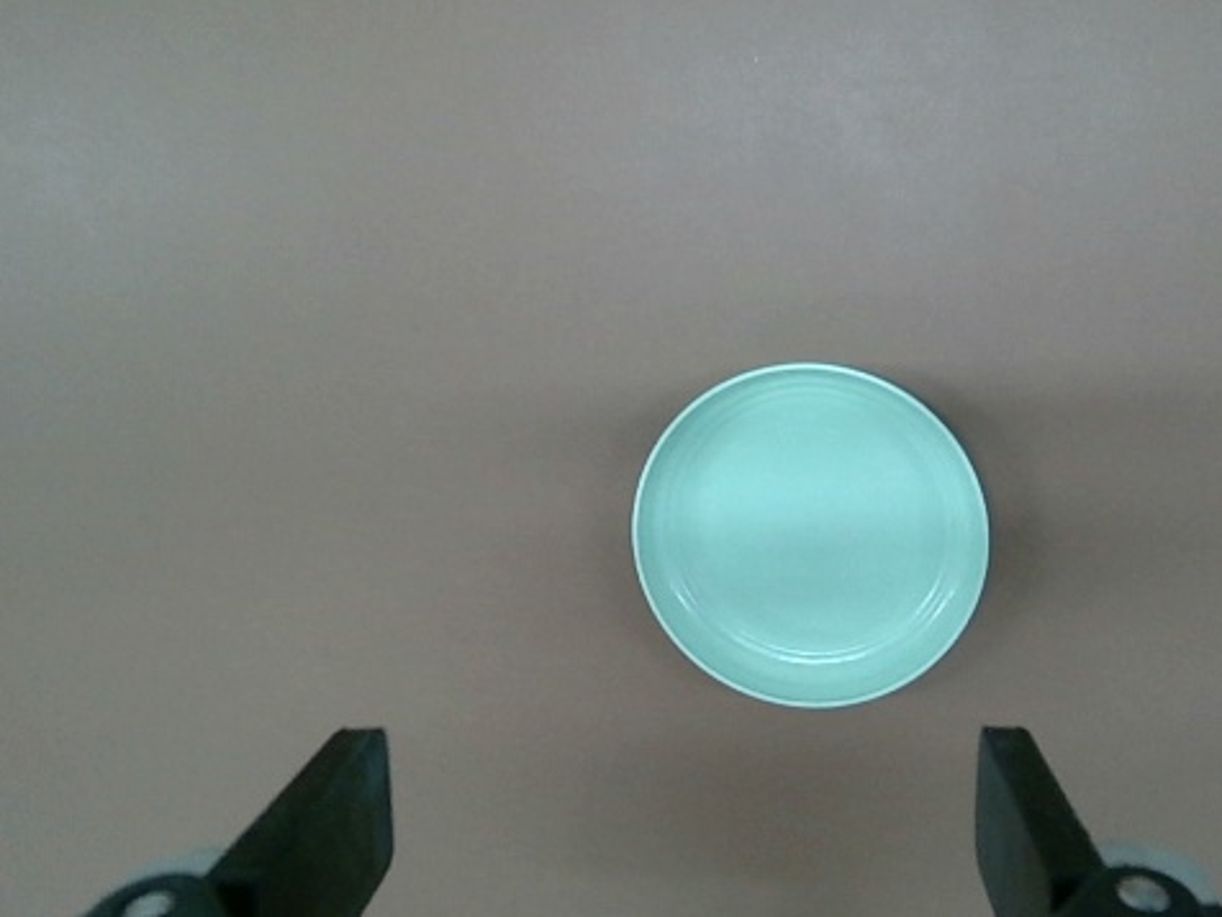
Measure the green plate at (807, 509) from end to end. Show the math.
True span ~ 19.6 cm
Edge pixels: (635, 535), (987, 535)
Span in the image = 987 - 635 = 352 px
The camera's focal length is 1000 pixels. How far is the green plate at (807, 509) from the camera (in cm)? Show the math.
Distance from the camera = focal length * true span / span in the image = 1000 * 19.6 / 352 = 55.7 cm
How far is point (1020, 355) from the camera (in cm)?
54.7
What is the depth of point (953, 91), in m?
0.531
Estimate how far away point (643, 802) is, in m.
0.615
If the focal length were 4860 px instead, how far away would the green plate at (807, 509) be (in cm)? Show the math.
Distance from the camera = focal length * true span / span in the image = 4860 * 19.6 / 352 = 270.6 cm
